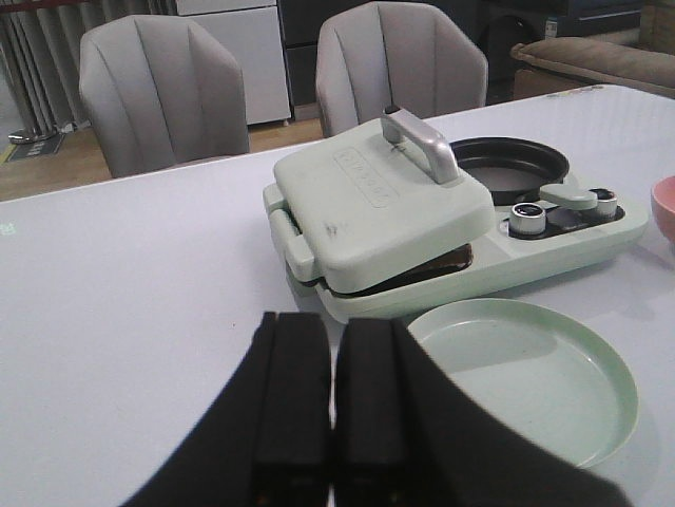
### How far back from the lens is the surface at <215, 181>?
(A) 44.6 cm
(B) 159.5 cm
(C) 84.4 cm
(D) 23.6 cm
(C) 84.4 cm

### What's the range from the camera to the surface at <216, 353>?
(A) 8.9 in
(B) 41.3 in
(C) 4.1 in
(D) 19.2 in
(D) 19.2 in

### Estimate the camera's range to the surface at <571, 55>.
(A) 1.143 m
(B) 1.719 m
(B) 1.719 m

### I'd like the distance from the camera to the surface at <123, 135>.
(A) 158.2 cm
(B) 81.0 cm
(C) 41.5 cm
(A) 158.2 cm

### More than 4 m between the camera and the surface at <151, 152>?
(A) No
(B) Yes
(A) No

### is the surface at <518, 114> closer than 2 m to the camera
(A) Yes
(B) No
(A) Yes

